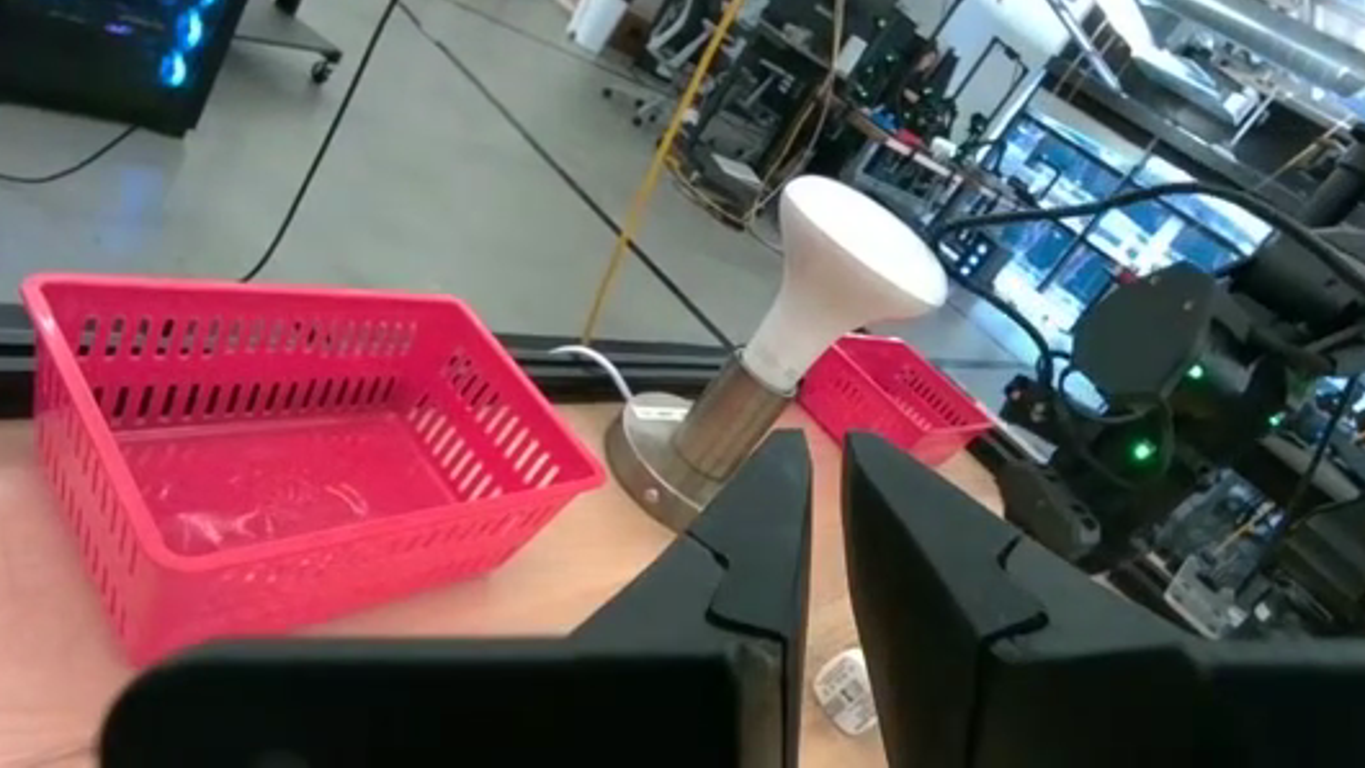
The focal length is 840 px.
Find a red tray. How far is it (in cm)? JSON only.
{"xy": [312, 457], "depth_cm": 30.8}
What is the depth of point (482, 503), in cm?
26.1
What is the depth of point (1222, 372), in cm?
40.7
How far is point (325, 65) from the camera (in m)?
2.97
